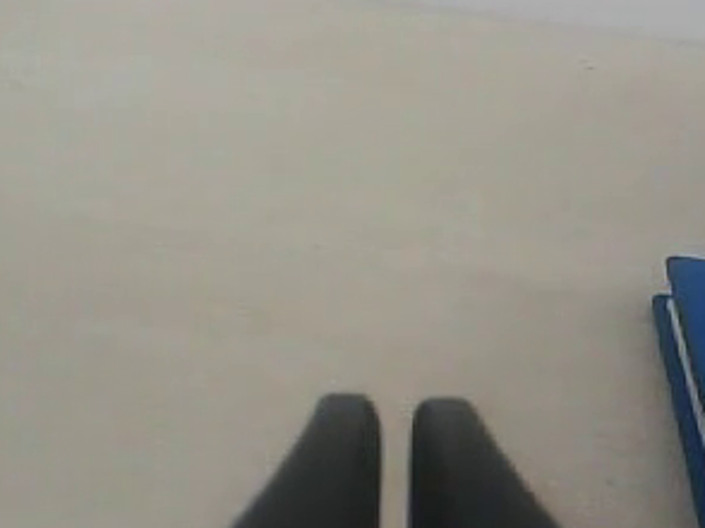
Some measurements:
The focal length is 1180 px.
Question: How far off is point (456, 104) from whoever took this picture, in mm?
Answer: 585 mm

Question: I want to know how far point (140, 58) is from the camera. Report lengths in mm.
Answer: 594 mm

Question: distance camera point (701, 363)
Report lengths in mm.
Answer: 398 mm

